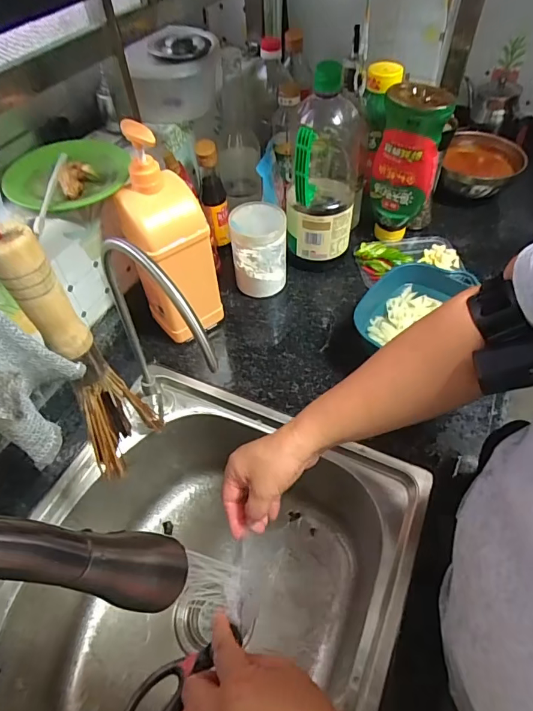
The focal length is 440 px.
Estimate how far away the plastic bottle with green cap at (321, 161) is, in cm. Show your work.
Edges: (339, 62), (312, 264)
Physical size ≈ 30.1 cm
Apparent size = √((339 − 312)² + (264 − 62)²) = 204 px
Depth = focal length × physical size ÷ apparent size = 440 × 30.1 ÷ 204 = 64.9 cm
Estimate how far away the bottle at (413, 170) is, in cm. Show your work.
Edges: (424, 83), (392, 240)
Physical size ≈ 25.4 cm
Apparent size = √((424 − 392)² + (240 − 83)²) = 160 px
Depth = focal length × physical size ÷ apparent size = 440 × 25.4 ÷ 160 = 69.8 cm
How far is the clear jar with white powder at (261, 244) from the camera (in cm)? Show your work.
Edges: (257, 201), (257, 298)
Physical size ≈ 15.2 cm
Apparent size = 298 − 201 = 97 px
Depth = focal length × physical size ÷ apparent size = 440 × 15.2 ÷ 97 = 68.9 cm
